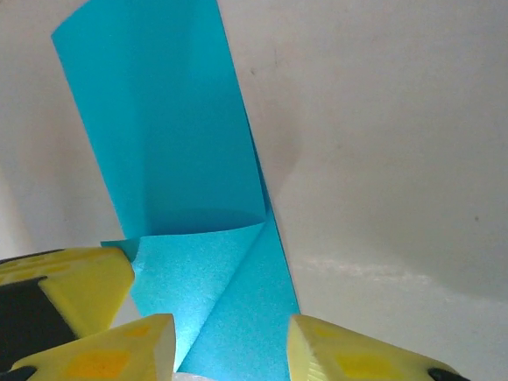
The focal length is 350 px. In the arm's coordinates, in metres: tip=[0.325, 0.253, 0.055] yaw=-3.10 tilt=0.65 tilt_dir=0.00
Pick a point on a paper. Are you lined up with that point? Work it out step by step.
Paper: pixel (147, 63)
Spot straight below the gripper: (301, 261)
Error right in the image ≈ -0.071 m
Error up in the image ≈ 0.064 m
Image right, in the arm's axes = (cos(yaw), sin(yaw)) = (cos(-3.10), sin(-3.10)) = (-0.999, -0.042)
Image up, in the arm's axes = (-sin(yaw), cos(yaw)) = (0.042, -0.999)
Move = error right * image right + error up * image up = -0.071 * (-0.999, -0.042) + 0.064 * (0.042, -0.999) = (0.074, -0.061) m
Target = tip + move = (0.325, 0.253) + (0.074, -0.061) = (0.399, 0.192) m
Length of the move = sqrt(0.074^2 + (-0.061)^2) = 0.096 m
Lined up (within 0.02 m)? 0.096 >= 0.02, so no
